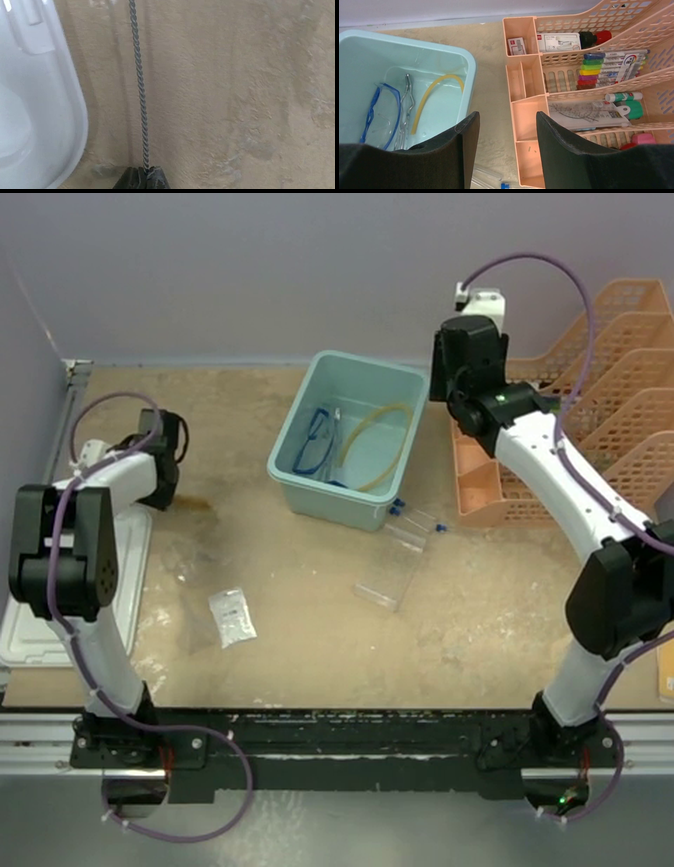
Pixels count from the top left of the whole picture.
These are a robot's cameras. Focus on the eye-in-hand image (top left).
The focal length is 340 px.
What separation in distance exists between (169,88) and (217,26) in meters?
0.04

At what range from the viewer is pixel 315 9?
0.17 metres

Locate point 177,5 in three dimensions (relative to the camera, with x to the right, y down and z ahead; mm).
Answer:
(4, -37, 147)

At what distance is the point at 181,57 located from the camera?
0.497 feet

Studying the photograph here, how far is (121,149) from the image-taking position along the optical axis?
150 mm

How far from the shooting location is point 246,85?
164 mm

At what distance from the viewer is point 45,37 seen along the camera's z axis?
120 millimetres

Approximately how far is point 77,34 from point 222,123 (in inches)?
3.03

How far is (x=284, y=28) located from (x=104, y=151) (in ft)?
0.33

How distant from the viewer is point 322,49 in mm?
174

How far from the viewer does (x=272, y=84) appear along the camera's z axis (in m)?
0.17

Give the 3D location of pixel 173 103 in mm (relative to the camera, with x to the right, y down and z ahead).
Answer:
(3, 4, 154)

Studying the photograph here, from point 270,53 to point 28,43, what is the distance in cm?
10.7

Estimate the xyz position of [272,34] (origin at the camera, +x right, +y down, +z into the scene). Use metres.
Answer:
(0.049, -0.028, 0.163)

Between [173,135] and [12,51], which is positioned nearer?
[12,51]

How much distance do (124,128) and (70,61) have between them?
38mm

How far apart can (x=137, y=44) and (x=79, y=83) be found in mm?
29

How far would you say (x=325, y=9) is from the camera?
0.17 m

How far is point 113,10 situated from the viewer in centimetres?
13.9

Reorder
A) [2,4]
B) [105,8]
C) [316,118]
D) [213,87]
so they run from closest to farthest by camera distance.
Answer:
[2,4], [105,8], [213,87], [316,118]

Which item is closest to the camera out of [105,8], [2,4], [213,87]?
[2,4]

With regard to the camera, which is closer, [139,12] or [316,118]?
[139,12]

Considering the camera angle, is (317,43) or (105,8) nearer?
(105,8)
